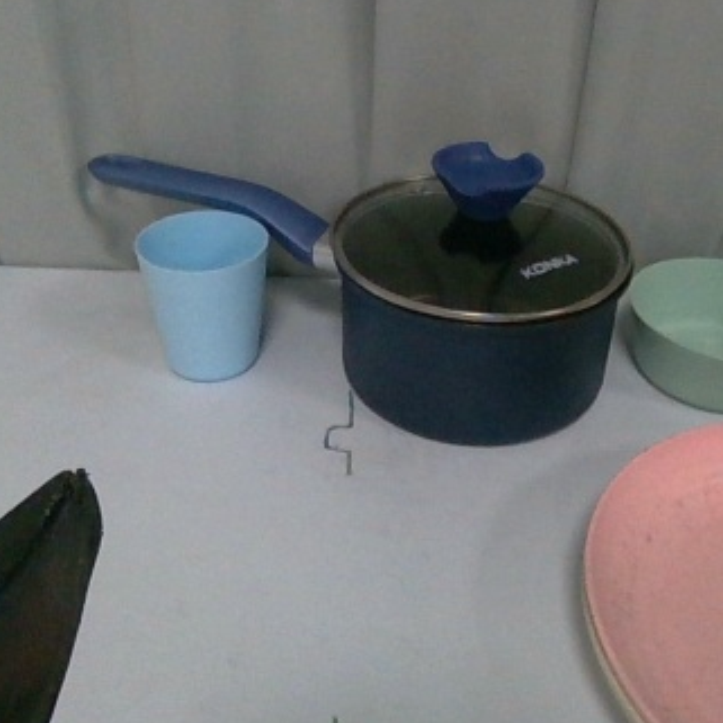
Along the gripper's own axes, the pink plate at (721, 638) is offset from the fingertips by 5.6 inches right, 9.8 inches down and 7.0 inches forward.
